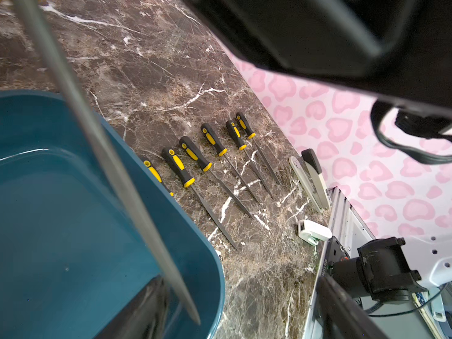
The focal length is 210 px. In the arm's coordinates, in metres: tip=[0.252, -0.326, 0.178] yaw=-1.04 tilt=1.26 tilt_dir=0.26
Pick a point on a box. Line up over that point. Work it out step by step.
Box: at (2, 131)
Going straight down, the gripper lands at: (131, 319)
Gap right in the image ≈ -0.144 m
Gap up in the image ≈ 0.104 m
Image right, in the arm's axes = (cos(yaw), sin(yaw)) = (cos(-1.04), sin(-1.04)) = (0.506, -0.862)
Image up, in the arm's axes = (-sin(yaw), cos(yaw)) = (0.862, 0.506)
Move = gap right · image right + gap up · image up = -0.144 · (0.506, -0.862) + 0.104 · (0.862, 0.506) = (0.017, 0.177) m
Goal = tip + move = (0.252, -0.326) + (0.017, 0.177) = (0.269, -0.149) m
Distance to move = √(0.017² + 0.177²) = 0.178 m
Lined up before the move (within 0.02 m)? 0.178 ≥ 0.02, so no
